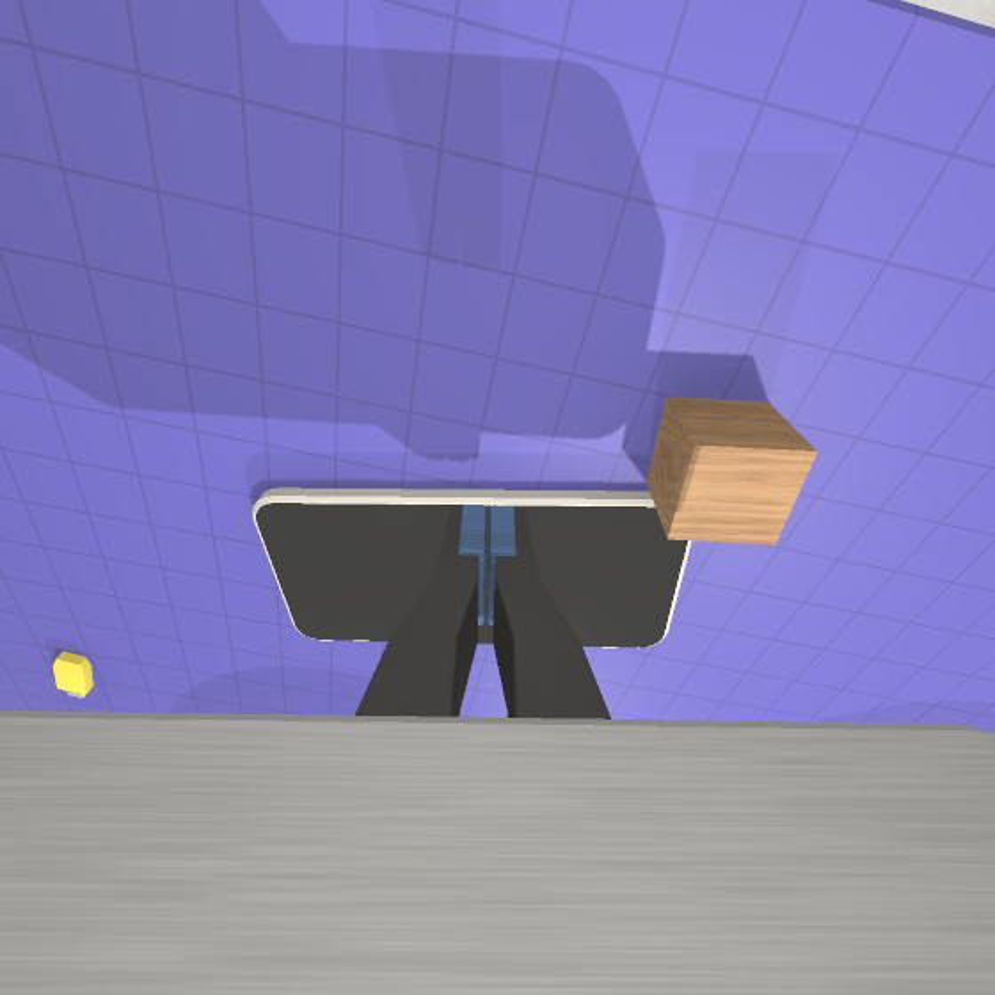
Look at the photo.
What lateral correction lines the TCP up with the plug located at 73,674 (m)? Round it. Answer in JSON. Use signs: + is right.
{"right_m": -0.20}
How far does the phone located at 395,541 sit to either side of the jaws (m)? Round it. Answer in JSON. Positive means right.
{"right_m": -0.03}
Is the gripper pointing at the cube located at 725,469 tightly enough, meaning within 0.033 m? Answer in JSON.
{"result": false}
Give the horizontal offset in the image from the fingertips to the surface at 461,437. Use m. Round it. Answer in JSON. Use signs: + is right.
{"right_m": -0.01}
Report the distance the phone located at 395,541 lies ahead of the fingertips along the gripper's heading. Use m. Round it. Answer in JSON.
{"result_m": 0.03}
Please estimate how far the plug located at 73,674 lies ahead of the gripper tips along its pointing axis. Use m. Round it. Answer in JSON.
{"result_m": 0.04}
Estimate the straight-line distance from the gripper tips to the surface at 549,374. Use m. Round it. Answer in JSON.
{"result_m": 0.05}
